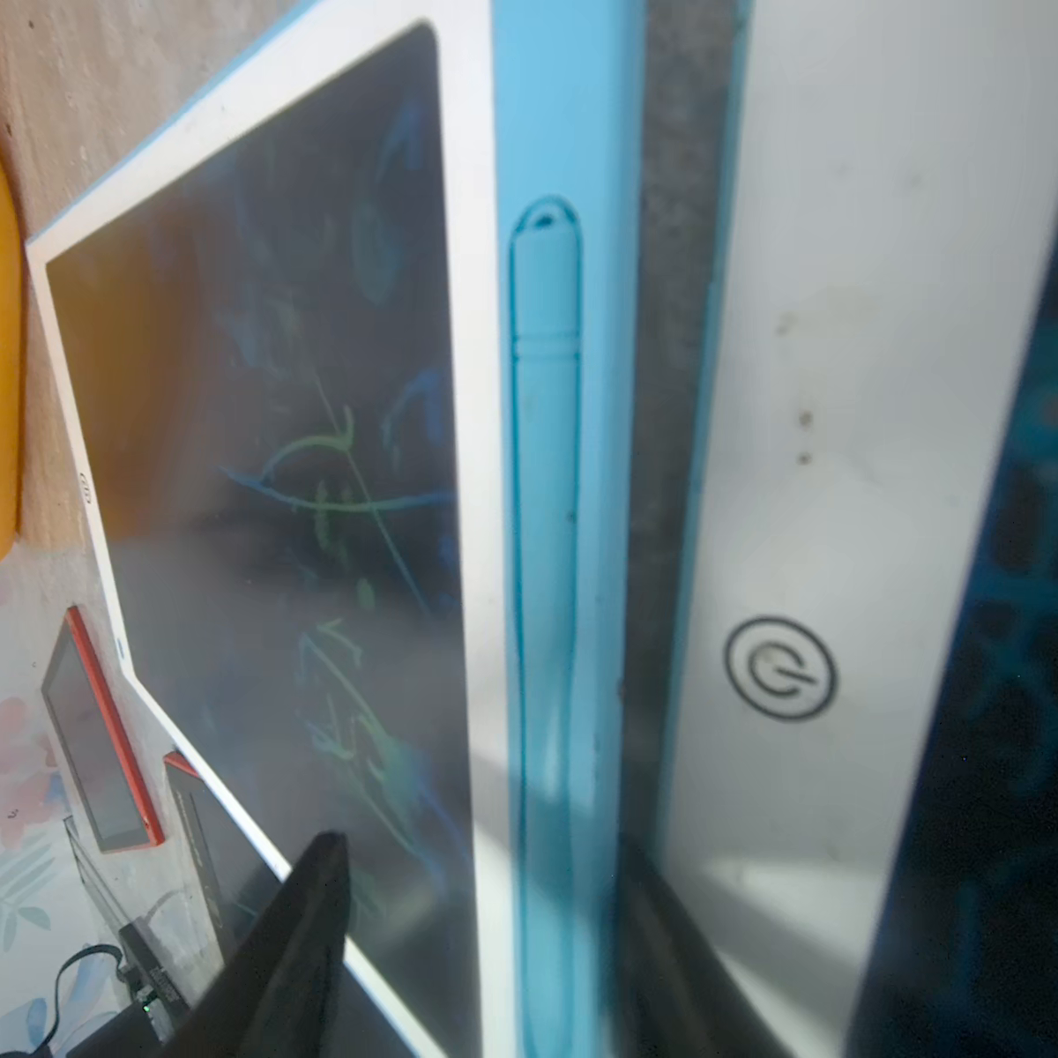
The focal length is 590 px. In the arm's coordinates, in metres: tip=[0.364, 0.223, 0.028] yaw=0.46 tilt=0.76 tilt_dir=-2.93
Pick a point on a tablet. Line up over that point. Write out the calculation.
Tablet: pixel (279, 277)
Going straight down, the gripper lands at: (505, 850)
Error right in the picture ~ -0.056 m
Error up in the picture ~ 0.086 m
Picture right, in the arm's axes = (cos(yaw), sin(yaw)) = (cos(0.46), sin(0.46)) = (0.896, 0.444)
Picture up, in the arm's axes = (-sin(yaw), cos(yaw)) = (-0.444, 0.896)
Move = error right * picture right + error up * picture up = -0.056 * (0.896, 0.444) + 0.086 * (-0.444, 0.896) = (-0.088, 0.052) m
New position = tip + move = (0.364, 0.223) + (-0.088, 0.052) = (0.276, 0.275) m
Length of the move = sqrt((-0.088)**2 + 0.052**2) = 0.102 m
Already lined up (within 0.02 m)? 0.102 >= 0.02, so no
